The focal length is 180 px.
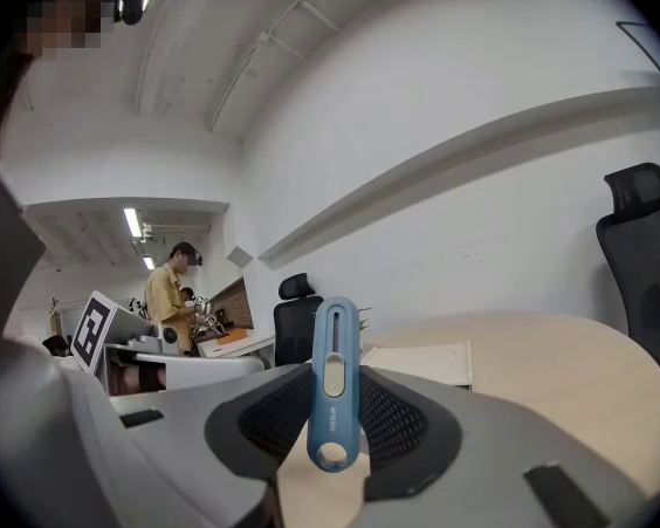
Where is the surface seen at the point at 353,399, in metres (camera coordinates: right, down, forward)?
(0.014, 0.081, 0.089)

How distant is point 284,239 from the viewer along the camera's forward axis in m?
1.401

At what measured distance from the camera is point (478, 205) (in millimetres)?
632

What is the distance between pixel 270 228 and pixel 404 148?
3.898 ft

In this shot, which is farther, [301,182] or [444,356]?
[301,182]

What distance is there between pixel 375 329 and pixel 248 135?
255.2 cm

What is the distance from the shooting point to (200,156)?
1548 mm

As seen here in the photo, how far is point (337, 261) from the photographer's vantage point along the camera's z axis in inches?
47.20

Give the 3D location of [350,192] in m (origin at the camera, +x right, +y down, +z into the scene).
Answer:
(0.109, -0.389, 0.922)

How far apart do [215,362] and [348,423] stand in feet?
0.315

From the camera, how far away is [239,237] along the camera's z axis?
5.373ft

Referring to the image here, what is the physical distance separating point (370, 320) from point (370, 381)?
102.1cm

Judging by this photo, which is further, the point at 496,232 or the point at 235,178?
the point at 235,178

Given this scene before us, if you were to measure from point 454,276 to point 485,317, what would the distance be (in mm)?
230

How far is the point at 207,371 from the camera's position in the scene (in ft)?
0.309

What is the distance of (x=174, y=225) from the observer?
2.792 metres

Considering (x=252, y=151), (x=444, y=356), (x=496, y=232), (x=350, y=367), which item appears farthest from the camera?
(x=252, y=151)

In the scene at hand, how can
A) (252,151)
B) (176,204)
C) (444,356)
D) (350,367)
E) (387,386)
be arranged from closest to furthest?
1. (387,386)
2. (350,367)
3. (444,356)
4. (176,204)
5. (252,151)

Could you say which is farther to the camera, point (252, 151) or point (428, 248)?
point (252, 151)

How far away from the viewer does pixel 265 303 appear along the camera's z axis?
5.475ft

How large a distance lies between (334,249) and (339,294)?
30.9 cm

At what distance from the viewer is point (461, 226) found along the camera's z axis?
0.689 m

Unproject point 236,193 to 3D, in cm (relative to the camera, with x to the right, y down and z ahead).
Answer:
(-101.8, -77.6, 175.6)
